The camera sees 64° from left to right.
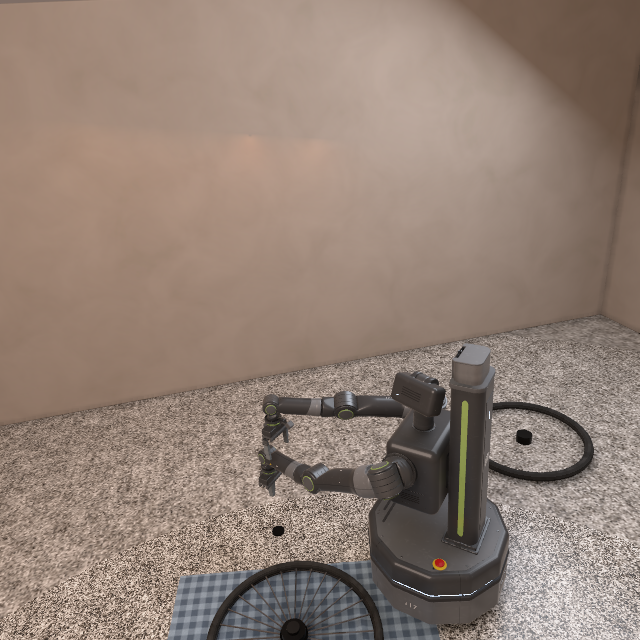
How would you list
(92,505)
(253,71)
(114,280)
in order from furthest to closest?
(114,280), (253,71), (92,505)

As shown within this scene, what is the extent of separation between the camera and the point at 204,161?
294.8cm

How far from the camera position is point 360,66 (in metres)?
2.96

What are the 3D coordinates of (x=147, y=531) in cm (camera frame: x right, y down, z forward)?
(-79.3, 97.2, 233.6)

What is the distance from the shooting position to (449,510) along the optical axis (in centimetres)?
178.6

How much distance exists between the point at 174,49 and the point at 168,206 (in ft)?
2.73

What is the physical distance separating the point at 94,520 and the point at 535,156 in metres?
3.42

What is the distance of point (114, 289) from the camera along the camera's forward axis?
309.5 cm

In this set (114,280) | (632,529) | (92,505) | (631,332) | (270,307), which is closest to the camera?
(632,529)

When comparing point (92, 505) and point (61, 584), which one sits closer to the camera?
point (61, 584)

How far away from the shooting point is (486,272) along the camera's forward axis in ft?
12.09

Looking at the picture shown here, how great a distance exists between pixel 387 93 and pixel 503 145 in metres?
0.89

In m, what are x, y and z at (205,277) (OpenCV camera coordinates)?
(-0.721, -0.268, 3.202)

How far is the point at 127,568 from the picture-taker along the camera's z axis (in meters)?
2.15

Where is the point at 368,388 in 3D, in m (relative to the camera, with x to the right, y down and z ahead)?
(0.318, 0.449, 3.331)

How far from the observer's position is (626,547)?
2.06m

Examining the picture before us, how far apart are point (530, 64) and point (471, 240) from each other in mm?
1142

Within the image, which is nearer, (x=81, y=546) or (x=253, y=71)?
(x=81, y=546)

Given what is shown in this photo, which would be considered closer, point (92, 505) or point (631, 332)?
point (92, 505)

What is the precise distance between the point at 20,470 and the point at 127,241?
141.3 centimetres

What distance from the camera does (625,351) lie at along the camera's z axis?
3522 millimetres

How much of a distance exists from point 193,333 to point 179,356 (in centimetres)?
18.7

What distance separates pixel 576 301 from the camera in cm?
398.3
